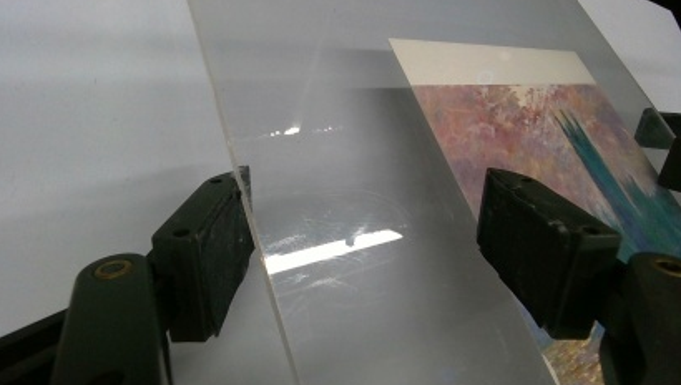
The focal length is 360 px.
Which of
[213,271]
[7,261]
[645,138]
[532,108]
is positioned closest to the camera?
[213,271]

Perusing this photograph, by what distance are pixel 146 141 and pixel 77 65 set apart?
2.9 centimetres

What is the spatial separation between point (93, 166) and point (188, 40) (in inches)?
2.09

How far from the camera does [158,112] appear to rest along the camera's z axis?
0.113 m

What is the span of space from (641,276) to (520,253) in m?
0.021

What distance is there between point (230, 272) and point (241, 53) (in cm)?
8.9

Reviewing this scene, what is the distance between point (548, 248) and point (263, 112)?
0.087 metres

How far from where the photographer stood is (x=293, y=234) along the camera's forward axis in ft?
0.341

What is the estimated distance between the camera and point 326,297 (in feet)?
0.334

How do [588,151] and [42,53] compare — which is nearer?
[42,53]

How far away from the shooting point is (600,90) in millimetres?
188

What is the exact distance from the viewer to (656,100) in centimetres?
30.3

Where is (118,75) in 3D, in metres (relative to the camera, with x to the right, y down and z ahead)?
(-0.068, -0.036, 0.110)

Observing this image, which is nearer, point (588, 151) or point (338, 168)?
point (338, 168)

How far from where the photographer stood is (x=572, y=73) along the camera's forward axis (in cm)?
18.3

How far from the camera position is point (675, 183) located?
0.162 m

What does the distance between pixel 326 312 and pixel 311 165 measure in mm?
44

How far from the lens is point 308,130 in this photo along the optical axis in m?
0.118

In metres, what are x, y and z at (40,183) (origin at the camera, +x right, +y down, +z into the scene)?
(-0.079, -0.002, 0.094)

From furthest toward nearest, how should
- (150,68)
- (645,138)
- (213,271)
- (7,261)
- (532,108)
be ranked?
(645,138), (532,108), (150,68), (7,261), (213,271)

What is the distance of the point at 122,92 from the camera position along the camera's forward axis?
10.9 centimetres

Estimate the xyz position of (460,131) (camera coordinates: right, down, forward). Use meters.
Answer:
(0.039, -0.020, 0.118)

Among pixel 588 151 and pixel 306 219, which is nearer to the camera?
pixel 306 219
